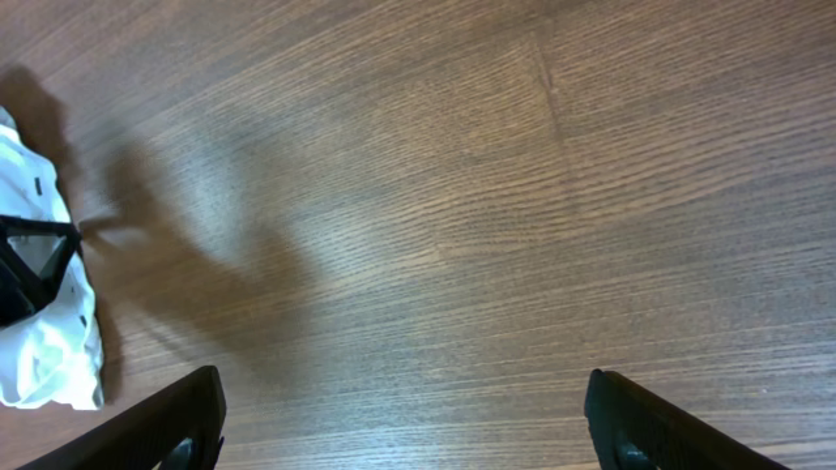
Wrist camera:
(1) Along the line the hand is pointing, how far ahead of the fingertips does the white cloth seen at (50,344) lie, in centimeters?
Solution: 16 cm
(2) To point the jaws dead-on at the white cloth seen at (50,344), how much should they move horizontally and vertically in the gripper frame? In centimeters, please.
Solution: 26 cm left and 12 cm down
